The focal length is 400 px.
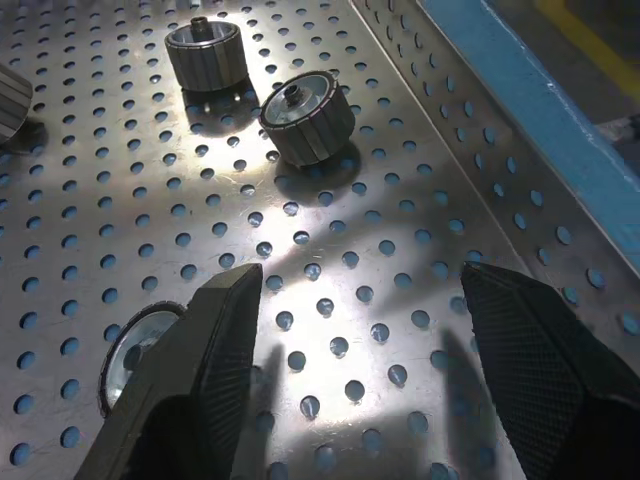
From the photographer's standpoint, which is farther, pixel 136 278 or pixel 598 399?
pixel 136 278

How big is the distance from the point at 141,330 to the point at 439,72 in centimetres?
15.3

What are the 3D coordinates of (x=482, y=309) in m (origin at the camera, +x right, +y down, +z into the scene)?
(0.040, 0.017, 0.096)

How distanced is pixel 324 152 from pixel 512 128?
6.8 cm

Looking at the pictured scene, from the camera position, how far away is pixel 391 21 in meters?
0.191

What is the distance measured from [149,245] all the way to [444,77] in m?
0.137

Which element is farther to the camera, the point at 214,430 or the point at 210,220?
the point at 210,220

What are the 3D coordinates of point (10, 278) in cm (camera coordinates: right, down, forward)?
(-11.8, 1.4, 14.8)

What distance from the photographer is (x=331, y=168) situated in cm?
16.6

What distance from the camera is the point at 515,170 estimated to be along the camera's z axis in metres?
0.136

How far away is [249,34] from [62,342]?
0.595ft

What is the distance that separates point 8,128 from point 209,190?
103 millimetres

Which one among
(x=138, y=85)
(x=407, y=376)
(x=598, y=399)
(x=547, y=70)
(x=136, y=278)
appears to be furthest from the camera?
(x=138, y=85)

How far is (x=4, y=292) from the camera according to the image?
0.478 feet

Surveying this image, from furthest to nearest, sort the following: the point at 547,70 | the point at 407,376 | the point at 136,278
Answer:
the point at 547,70 > the point at 136,278 > the point at 407,376

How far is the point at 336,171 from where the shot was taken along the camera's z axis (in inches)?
6.48

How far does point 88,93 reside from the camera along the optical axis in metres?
0.200

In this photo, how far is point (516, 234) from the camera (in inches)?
5.53

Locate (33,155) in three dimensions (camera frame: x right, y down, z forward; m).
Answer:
(-0.133, -0.040, 0.180)

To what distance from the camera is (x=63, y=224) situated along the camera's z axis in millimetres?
159

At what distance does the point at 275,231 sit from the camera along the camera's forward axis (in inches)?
5.96

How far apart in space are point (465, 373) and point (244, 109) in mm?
148

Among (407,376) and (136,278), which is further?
(136,278)
